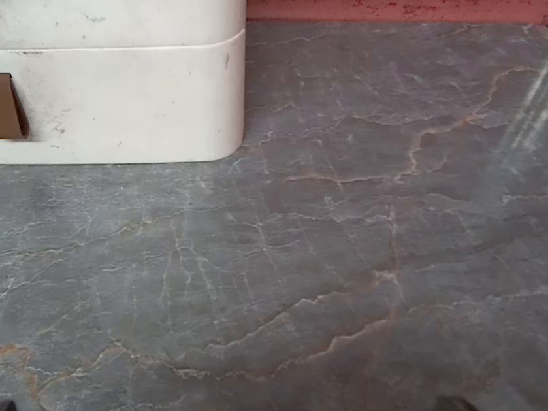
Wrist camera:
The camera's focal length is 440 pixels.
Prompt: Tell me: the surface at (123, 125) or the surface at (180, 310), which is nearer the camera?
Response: surface at (180, 310)

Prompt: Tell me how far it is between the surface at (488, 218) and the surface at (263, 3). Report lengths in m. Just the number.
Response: 0.276

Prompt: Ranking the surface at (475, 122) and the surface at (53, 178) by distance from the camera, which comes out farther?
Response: surface at (475, 122)

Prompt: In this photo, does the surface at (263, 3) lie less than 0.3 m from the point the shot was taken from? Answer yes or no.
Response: no

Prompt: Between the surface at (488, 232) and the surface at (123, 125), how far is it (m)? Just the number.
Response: 0.210

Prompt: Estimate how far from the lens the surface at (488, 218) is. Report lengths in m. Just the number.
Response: 0.262

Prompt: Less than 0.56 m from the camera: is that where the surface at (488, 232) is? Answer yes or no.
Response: yes

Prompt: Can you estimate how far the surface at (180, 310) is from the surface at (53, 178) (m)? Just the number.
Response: 0.119

